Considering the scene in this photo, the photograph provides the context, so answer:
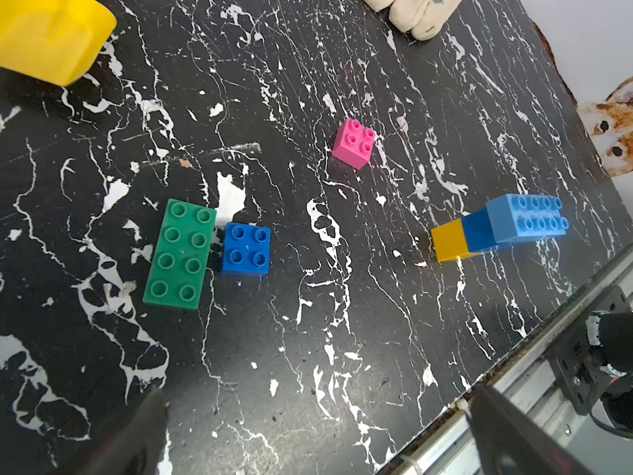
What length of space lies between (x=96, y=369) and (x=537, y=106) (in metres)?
0.626

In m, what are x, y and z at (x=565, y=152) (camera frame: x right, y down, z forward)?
(0.396, -0.127, 0.487)

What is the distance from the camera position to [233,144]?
0.255 meters

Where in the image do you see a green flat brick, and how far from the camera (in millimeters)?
(180, 253), 202 millimeters

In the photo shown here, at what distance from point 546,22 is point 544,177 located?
359 mm

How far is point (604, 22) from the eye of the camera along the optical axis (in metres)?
0.520

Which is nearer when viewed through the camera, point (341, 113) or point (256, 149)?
point (256, 149)

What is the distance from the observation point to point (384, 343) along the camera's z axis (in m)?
0.269

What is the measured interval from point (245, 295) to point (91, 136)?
0.480 feet

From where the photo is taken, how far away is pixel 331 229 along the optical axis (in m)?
0.274

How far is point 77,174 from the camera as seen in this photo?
0.674 feet

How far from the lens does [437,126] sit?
14.54 inches

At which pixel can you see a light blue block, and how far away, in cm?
(497, 226), 24.0 cm

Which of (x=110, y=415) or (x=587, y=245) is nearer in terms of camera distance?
(x=110, y=415)

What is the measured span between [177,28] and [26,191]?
0.541 feet

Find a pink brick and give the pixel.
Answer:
(354, 142)

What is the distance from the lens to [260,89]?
0.279m

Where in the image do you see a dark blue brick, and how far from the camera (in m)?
(245, 247), 0.219 m

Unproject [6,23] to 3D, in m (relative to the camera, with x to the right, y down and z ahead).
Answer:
(-0.196, -0.127, 0.197)

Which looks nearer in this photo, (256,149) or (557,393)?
(256,149)

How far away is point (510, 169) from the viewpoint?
41.1 cm
